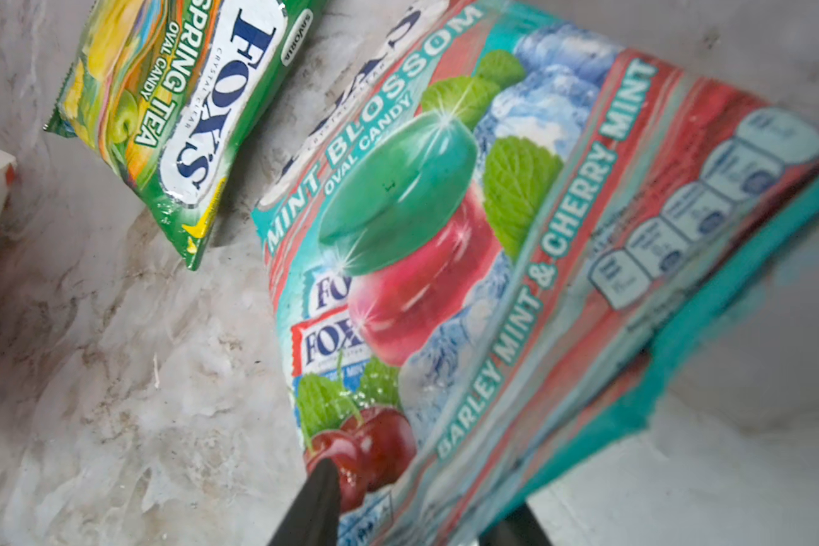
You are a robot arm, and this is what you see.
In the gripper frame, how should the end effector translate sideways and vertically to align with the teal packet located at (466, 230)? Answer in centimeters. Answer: The alignment correction needed for the teal packet located at (466, 230) in the gripper frame is 1.5 cm right and 4.6 cm up.
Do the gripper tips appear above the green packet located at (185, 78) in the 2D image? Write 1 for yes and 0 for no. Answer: 0.
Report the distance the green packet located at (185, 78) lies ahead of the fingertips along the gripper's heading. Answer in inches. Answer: Around 5.8 in forward.
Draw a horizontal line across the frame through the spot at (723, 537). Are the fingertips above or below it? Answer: In the frame, the fingertips are above the spot at (723, 537).
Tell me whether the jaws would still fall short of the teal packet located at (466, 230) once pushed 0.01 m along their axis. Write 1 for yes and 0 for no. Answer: 1
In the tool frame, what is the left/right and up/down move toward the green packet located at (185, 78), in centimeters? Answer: Move the gripper 10.0 cm left and 6.1 cm up.
